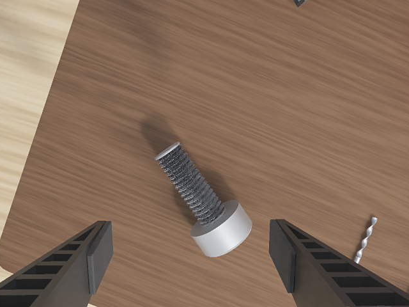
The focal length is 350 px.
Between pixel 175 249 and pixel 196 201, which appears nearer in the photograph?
pixel 196 201

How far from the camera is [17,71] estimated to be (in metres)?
0.23

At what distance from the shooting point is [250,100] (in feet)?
0.77

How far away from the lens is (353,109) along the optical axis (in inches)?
9.35

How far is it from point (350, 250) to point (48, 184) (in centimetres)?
22.1

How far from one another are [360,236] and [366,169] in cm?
4.8

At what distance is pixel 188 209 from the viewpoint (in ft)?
0.81

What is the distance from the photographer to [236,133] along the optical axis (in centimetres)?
23.9

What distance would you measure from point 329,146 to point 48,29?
20.4 cm

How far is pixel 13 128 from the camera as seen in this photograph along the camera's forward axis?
237mm

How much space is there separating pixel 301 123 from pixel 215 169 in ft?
0.22

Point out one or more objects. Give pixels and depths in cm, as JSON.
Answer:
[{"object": "bolt", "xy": [212, 214], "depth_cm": 22.0}]

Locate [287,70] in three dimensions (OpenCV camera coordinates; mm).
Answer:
(54, -55, 233)

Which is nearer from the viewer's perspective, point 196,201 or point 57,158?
point 196,201

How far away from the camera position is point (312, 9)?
0.744 ft

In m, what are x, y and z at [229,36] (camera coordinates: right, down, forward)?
(0.016, -0.076, 0.229)

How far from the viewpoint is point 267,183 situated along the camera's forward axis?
245mm
